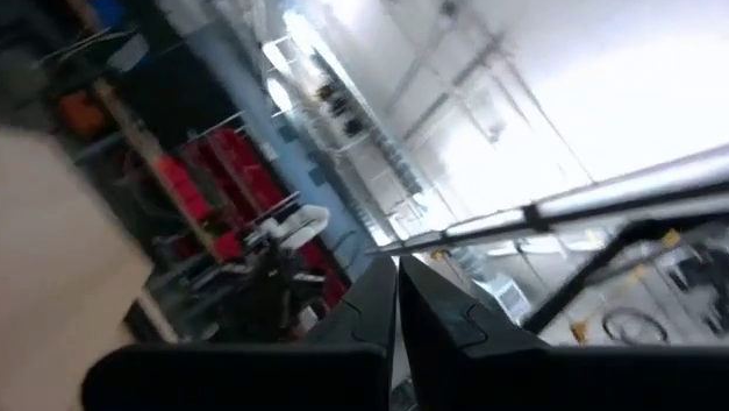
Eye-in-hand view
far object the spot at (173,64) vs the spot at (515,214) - The spot at (173,64).
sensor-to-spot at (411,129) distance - 3.33 m.
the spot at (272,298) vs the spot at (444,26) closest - The spot at (272,298).
